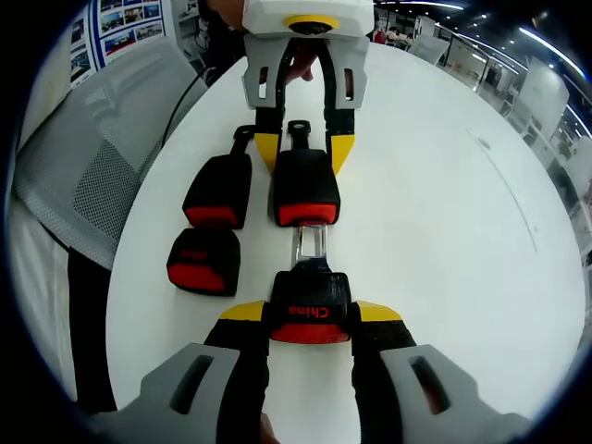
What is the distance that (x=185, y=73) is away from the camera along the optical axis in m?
0.291

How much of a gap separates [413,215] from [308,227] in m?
0.110

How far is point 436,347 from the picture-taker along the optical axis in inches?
4.13

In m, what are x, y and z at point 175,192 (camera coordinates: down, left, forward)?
(-0.032, 0.140, 0.185)

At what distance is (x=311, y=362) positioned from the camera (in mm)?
107

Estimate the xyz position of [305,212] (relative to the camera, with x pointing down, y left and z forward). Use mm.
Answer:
(-7, -3, 143)

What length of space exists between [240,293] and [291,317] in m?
0.049

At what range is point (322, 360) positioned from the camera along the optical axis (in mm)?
108

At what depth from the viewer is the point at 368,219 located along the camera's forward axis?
0.557 ft

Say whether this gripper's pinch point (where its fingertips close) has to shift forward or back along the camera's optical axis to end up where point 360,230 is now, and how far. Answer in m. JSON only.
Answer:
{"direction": "forward", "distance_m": 0.038}

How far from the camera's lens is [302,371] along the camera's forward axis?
10.3 cm

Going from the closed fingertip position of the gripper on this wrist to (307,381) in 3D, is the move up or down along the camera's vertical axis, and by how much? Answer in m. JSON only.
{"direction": "down", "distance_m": 0.045}

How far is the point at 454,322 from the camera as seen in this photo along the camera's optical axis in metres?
0.114

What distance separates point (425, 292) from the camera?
132mm

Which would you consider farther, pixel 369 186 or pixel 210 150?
pixel 210 150

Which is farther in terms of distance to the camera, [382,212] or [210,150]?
[210,150]

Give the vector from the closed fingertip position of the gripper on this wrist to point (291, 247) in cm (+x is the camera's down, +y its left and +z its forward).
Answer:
(-4.1, 1.1, 2.8)

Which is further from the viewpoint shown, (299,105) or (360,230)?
(299,105)

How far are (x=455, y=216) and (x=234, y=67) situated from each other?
0.722 meters

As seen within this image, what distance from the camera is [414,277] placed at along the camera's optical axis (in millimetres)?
140

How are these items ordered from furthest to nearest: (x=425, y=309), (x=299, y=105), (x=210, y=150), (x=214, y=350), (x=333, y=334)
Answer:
1. (x=299, y=105)
2. (x=210, y=150)
3. (x=425, y=309)
4. (x=333, y=334)
5. (x=214, y=350)

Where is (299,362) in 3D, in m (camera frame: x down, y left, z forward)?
(0.094, 0.001, 0.107)

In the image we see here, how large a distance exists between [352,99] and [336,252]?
12.3cm

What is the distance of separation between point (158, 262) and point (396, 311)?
0.205 metres

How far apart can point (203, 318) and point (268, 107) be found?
0.167 m

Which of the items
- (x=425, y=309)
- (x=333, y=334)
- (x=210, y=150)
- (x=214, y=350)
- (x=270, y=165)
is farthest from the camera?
(x=210, y=150)

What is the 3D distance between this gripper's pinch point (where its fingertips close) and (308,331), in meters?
0.026
